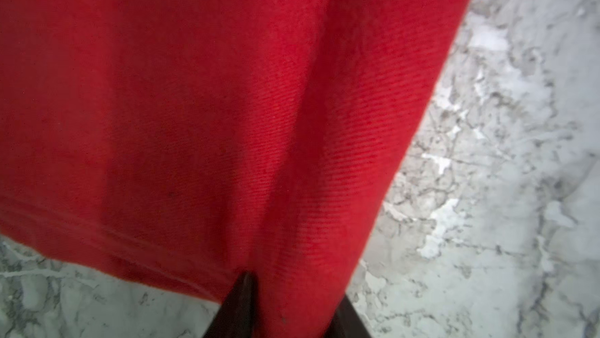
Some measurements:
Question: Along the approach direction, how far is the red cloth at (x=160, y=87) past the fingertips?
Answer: roughly 3.2 centimeters

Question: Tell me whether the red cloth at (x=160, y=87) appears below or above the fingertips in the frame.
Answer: above

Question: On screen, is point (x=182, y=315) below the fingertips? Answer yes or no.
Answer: yes

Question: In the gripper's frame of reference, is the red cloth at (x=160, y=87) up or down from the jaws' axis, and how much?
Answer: 6.9 centimeters up

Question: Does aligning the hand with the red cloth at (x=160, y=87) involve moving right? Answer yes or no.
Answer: no

